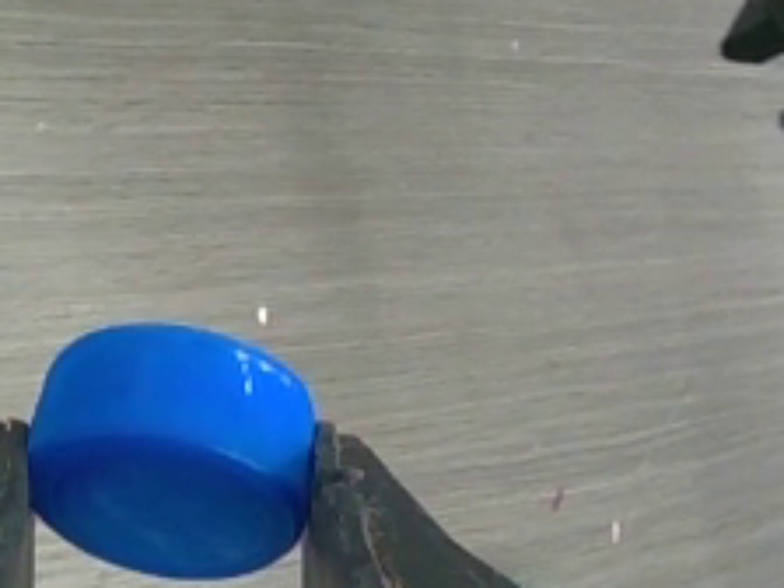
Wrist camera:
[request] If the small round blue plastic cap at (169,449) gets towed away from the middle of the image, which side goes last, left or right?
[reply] right
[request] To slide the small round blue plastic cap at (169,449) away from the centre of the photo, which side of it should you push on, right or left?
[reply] right
